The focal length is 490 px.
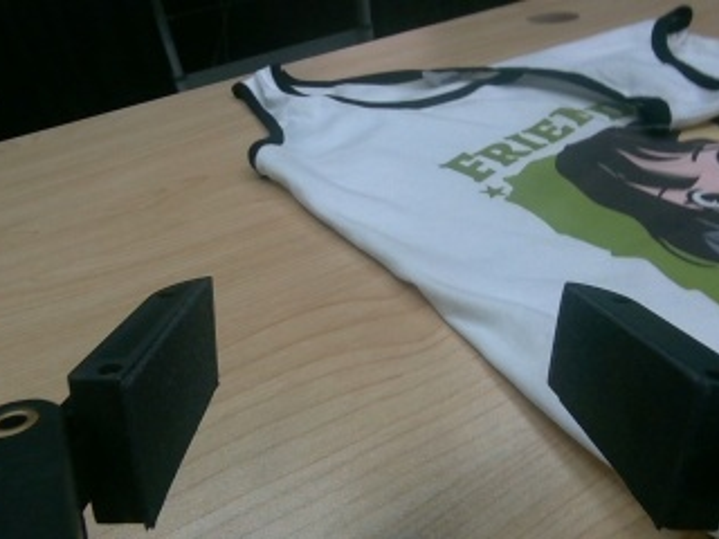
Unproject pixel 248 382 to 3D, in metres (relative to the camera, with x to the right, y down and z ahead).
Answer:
(-0.038, 0.039, 0.165)

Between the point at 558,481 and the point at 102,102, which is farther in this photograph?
the point at 102,102

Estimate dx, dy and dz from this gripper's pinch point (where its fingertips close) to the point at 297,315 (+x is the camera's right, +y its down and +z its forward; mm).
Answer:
(-28, 10, 76)

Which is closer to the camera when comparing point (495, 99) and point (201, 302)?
point (201, 302)

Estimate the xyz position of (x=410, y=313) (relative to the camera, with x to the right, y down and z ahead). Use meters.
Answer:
(0.019, 0.016, 0.184)

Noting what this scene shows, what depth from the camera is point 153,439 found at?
0.231 feet

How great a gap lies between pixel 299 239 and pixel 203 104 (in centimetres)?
24.3

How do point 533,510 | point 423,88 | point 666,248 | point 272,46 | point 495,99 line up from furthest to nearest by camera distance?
1. point 272,46
2. point 423,88
3. point 495,99
4. point 666,248
5. point 533,510

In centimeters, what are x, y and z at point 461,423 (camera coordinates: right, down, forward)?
(3.0, 4.5, 14.5)

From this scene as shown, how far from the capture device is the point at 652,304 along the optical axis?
170 mm

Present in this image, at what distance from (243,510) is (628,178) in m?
0.221

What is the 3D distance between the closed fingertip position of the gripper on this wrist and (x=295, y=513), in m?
0.063

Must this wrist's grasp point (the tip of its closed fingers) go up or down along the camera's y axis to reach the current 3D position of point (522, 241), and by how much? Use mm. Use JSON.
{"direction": "up", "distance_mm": 19}

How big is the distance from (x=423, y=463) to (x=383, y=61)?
0.395m

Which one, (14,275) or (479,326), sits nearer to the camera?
(479,326)

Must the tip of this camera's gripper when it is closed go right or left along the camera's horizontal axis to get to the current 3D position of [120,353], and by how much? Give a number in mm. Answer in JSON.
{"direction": "left", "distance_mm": 39}

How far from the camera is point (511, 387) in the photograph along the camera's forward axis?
154 millimetres

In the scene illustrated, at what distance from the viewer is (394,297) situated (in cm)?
19.2

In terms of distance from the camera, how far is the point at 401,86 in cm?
37.1

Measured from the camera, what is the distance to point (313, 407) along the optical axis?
6.09 inches

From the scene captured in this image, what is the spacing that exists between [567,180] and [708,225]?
0.201ft

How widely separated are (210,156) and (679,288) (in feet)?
0.883

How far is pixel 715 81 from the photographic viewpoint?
0.281 m

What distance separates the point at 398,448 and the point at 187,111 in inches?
13.93

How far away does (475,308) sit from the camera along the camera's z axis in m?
0.173

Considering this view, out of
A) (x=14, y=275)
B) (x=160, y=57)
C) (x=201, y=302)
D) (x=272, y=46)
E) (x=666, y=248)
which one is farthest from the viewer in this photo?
(x=272, y=46)

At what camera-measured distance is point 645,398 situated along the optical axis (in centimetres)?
7.6
